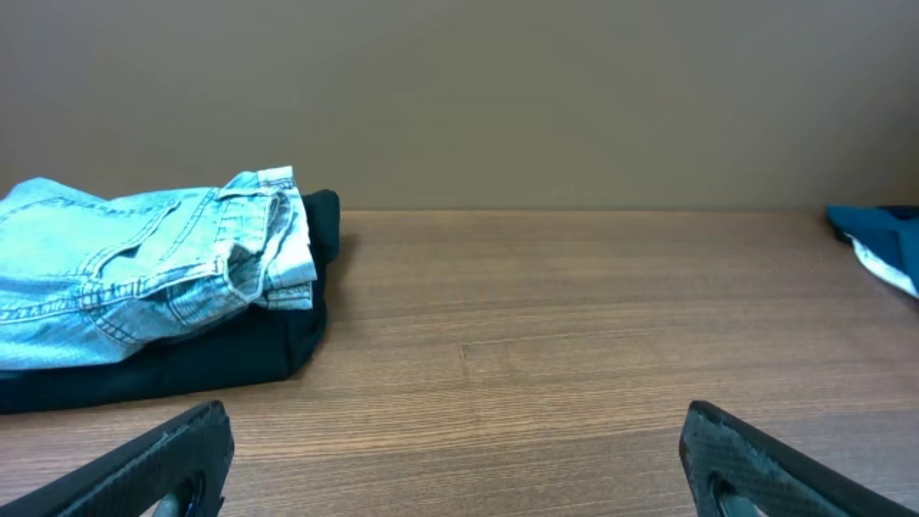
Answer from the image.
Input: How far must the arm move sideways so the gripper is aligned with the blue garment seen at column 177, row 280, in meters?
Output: 0.168 m left
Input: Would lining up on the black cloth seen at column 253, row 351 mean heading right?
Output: nope
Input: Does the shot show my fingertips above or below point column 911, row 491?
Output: above
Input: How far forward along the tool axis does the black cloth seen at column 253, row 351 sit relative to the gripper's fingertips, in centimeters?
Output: 19.2 cm
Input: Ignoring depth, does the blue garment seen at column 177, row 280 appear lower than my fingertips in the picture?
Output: nope
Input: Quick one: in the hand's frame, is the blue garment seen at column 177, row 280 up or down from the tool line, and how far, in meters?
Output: 0.060 m down
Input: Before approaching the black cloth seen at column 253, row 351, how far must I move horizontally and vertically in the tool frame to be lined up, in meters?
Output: 0.144 m left / 0.128 m down
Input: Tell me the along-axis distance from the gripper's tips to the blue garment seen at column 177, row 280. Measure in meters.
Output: 0.171 m
